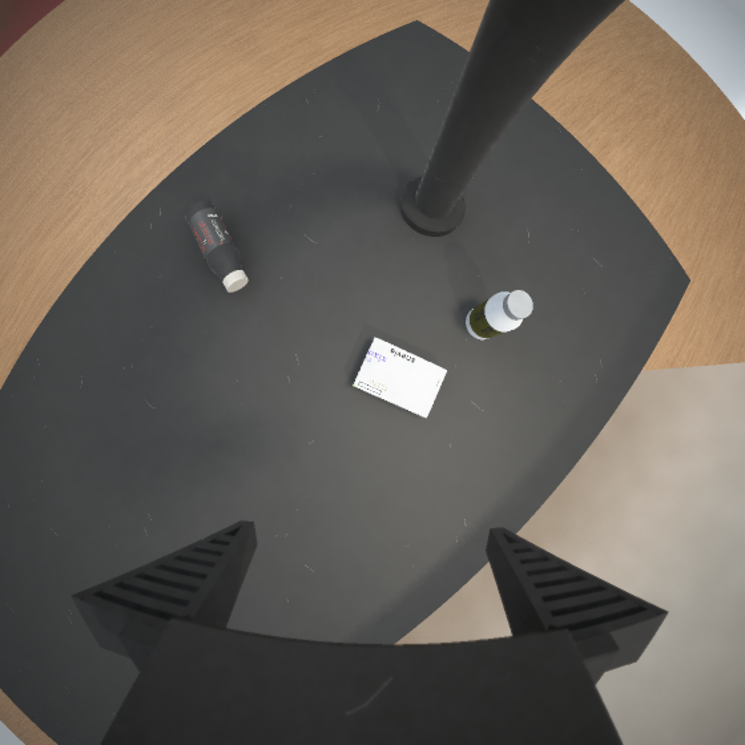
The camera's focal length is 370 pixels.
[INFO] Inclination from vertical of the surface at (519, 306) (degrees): 89
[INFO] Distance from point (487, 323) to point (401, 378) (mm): 119
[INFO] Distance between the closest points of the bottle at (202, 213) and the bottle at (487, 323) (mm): 283
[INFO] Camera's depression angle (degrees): 85
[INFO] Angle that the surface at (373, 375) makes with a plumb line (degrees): 90
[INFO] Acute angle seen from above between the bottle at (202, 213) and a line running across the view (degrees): 59
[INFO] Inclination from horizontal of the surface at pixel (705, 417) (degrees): 90
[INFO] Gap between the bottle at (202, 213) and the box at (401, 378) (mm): 174
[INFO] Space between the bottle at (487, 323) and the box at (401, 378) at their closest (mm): 64
